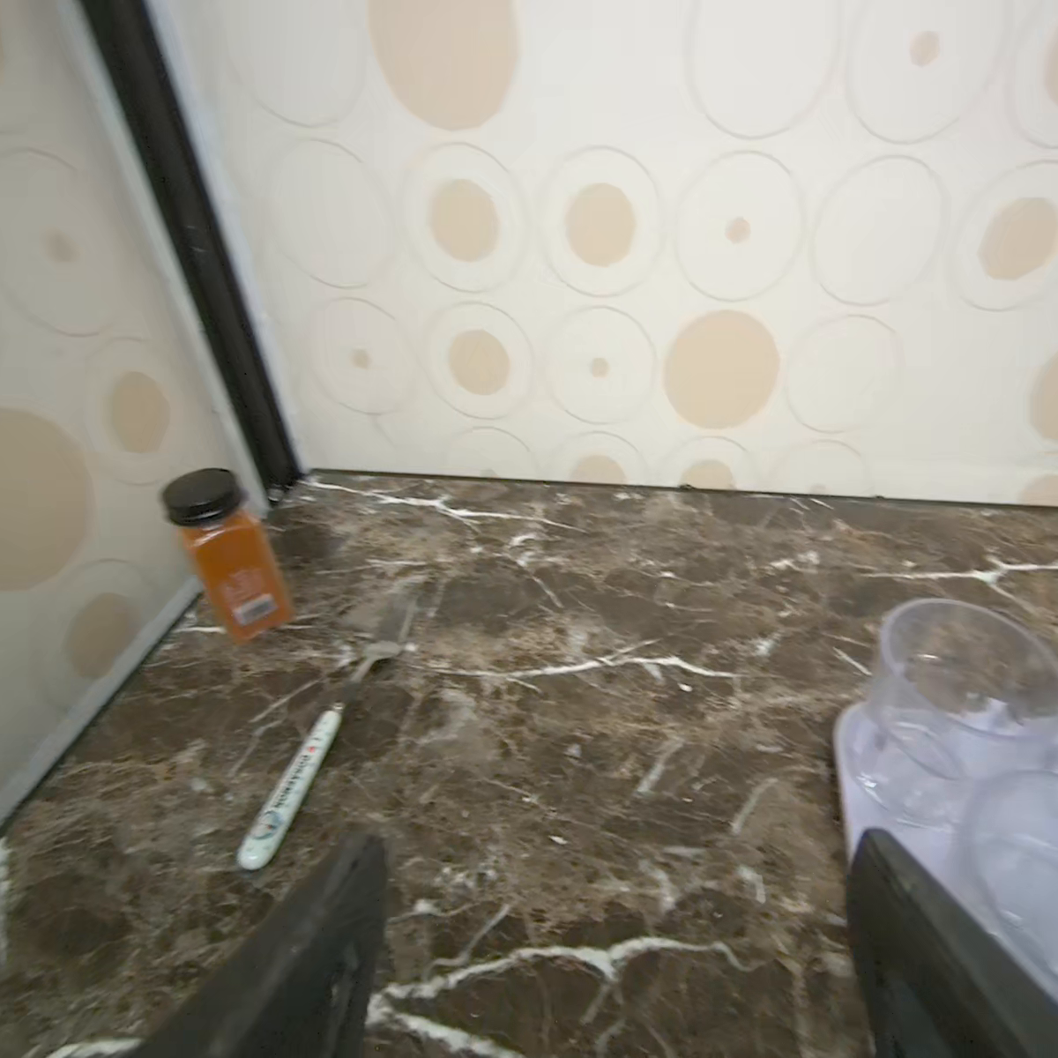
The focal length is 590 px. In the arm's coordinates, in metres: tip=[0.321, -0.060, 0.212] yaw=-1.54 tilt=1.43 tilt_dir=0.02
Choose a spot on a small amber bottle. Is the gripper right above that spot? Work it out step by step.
Small amber bottle: pixel (226, 557)
Spot straight below the gripper: below the image
Gap right in the image ≈ -0.236 m
Gap up in the image ≈ 0.252 m
Image right, in the arm's axes = (cos(yaw), sin(yaw)) = (cos(-1.54), sin(-1.54)) = (0.031, -1.000)
Image up, in the arm's axes = (-sin(yaw), cos(yaw)) = (1.000, 0.031)
Move = gap right × image right + gap up × image up = -0.236 × (0.031, -1.000) + 0.252 × (1.000, 0.031) = (0.245, 0.244) m
New position = tip + move = (0.321, -0.060) + (0.245, 0.244) = (0.566, 0.184) m
Distance to move = √(0.245² + 0.244²) = 0.346 m
Lined up (within 0.02 m)? 0.346 ≥ 0.02, so no
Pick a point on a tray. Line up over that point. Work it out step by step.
Tray: pixel (856, 760)
Spot straight below the gripper: below the image
Gap right in the image ≈ 0.147 m
Gap up in the image ≈ 0.158 m
Image right, in the arm's axes = (cos(yaw), sin(yaw)) = (cos(-1.54), sin(-1.54)) = (0.031, -1.000)
Image up, in the arm's axes = (-sin(yaw), cos(yaw)) = (1.000, 0.031)
Move = gap right × image right + gap up × image up = 0.147 × (0.031, -1.000) + 0.158 × (1.000, 0.031) = (0.163, -0.142) m
New position = tip + move = (0.321, -0.060) + (0.163, -0.142) = (0.484, -0.202) m
Distance to move = √(0.163² + (-0.142)²) = 0.216 m
Lined up before the move (within 0.02 m)? 0.216 ≥ 0.02, so no
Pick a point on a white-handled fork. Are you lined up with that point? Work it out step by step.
White-handled fork: pixel (314, 760)
Spot straight below the gripper: below the image
Gap right in the image ≈ -0.158 m
Gap up in the image ≈ 0.157 m
Image right, in the arm's axes = (cos(yaw), sin(yaw)) = (cos(-1.54), sin(-1.54)) = (0.031, -1.000)
Image up, in the arm's axes = (-sin(yaw), cos(yaw)) = (1.000, 0.031)
Move = gap right × image right + gap up × image up = -0.158 × (0.031, -1.000) + 0.157 × (1.000, 0.031) = (0.152, 0.163) m
New position = tip + move = (0.321, -0.060) + (0.152, 0.163) = (0.473, 0.103) m
Distance to move = √(0.152² + 0.163²) = 0.223 m
Lined up (within 0.02 m)? 0.223 ≥ 0.02, so no
